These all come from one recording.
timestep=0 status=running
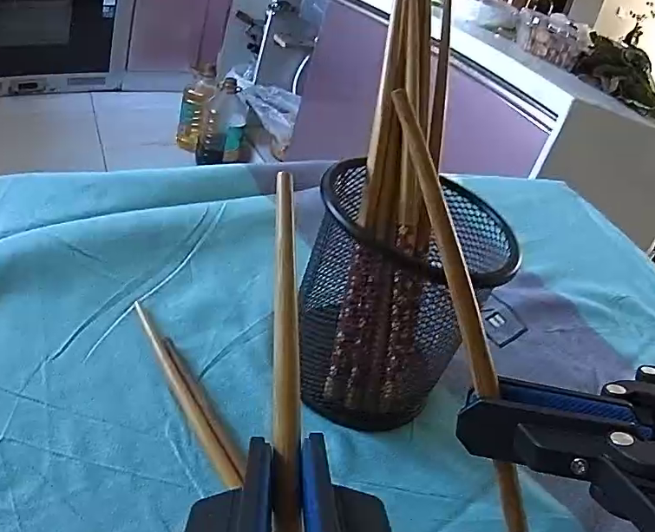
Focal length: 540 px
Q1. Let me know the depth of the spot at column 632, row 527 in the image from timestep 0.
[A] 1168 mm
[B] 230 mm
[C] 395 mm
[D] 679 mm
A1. B

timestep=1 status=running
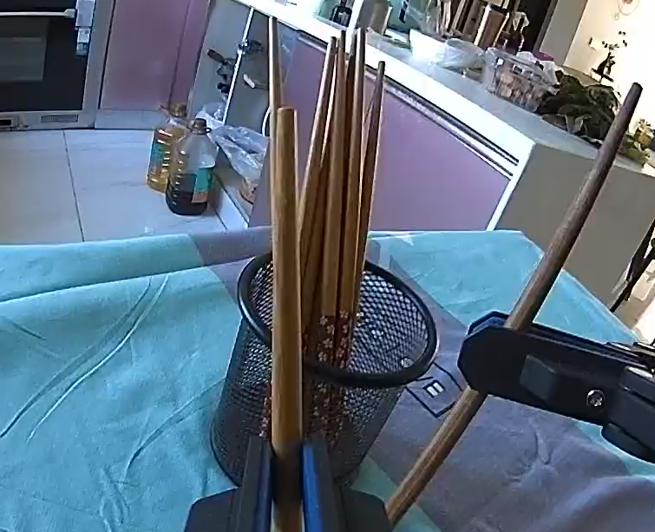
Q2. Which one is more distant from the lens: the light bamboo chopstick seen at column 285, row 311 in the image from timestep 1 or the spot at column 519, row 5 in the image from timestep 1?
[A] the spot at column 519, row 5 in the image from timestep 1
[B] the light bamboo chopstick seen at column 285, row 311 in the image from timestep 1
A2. A

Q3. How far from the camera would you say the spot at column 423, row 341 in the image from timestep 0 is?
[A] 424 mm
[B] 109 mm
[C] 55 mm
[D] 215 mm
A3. D

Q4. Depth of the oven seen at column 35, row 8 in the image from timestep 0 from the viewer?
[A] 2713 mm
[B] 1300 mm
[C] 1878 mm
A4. C

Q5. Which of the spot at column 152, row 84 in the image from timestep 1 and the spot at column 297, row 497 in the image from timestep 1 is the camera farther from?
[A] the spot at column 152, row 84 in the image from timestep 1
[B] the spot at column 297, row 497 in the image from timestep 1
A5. A

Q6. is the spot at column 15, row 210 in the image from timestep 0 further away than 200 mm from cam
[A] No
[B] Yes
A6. B

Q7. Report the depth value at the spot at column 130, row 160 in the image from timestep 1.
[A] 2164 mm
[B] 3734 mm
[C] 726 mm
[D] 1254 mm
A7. A

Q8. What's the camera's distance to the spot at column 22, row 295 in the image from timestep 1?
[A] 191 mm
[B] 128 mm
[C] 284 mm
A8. C

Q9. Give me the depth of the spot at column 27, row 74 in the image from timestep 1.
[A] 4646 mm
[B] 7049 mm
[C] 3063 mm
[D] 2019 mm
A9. D

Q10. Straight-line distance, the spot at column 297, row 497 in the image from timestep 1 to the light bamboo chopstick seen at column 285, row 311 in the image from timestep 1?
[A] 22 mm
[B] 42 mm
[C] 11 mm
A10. B

